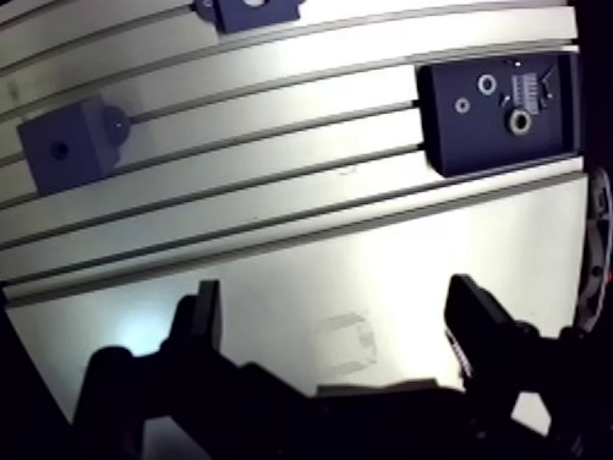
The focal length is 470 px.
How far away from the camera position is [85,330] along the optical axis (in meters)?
0.54

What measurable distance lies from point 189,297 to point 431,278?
0.48 m

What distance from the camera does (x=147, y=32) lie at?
0.43m

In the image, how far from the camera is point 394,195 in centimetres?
54.3

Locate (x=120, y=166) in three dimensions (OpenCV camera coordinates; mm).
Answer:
(-200, -69, 478)

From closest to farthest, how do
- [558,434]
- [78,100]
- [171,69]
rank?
[558,434], [78,100], [171,69]

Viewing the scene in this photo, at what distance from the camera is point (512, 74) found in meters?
0.49

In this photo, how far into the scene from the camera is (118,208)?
19.59 inches

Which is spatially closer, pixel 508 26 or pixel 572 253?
pixel 508 26

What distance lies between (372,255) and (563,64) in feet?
1.11

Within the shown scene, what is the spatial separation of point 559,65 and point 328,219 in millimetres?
350

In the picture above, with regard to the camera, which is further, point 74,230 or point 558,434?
point 74,230

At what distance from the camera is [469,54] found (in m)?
0.49

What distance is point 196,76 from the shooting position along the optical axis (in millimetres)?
457

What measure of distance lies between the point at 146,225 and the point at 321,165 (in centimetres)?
20.8

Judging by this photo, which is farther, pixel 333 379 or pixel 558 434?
pixel 333 379

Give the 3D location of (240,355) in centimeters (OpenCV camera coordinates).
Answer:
(-8.3, 16.1, 58.3)

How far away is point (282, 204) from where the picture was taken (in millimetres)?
525

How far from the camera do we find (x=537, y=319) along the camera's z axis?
640 mm

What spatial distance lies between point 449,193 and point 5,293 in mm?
578

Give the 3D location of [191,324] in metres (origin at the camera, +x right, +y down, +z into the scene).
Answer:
(-0.034, 0.028, 0.134)

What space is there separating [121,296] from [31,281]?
0.13 m

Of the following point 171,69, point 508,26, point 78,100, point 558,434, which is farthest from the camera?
point 508,26
